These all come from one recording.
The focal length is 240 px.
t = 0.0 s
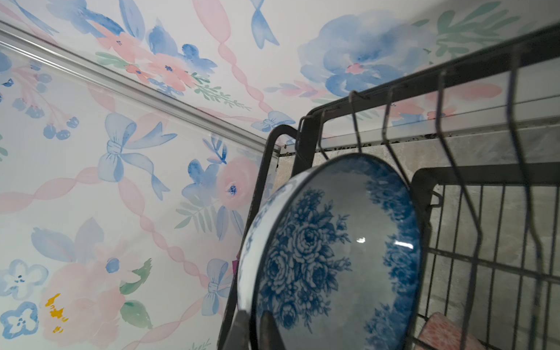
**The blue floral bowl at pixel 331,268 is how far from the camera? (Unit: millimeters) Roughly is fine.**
Its depth is about 143 mm.

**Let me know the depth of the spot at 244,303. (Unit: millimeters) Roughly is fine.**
Close to 86 mm.

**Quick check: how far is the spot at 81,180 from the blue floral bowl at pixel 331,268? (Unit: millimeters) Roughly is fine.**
About 546 mm.

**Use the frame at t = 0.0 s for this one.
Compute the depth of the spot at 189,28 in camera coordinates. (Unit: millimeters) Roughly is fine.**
About 327 mm from the camera.

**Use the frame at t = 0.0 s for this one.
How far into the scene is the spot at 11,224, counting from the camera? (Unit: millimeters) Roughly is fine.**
Roughly 399 mm.

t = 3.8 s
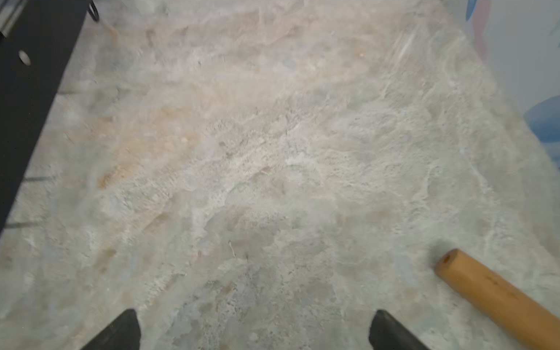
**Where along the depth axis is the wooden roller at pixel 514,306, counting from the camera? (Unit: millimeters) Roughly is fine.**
About 159 mm.

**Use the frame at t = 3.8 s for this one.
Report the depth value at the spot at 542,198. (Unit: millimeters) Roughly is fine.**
About 224 mm.

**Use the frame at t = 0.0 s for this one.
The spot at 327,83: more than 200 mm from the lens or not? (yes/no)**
yes

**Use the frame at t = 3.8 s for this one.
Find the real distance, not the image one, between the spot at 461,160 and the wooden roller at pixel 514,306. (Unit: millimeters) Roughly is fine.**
It comes to 117 mm.

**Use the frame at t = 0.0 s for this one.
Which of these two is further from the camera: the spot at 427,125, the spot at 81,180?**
The farther one is the spot at 81,180.

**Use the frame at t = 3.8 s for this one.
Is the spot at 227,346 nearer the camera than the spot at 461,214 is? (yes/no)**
yes

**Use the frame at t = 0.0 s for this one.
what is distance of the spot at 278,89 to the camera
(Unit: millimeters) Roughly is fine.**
Estimated at 423 mm.

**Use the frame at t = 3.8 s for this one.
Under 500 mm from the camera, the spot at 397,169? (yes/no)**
yes

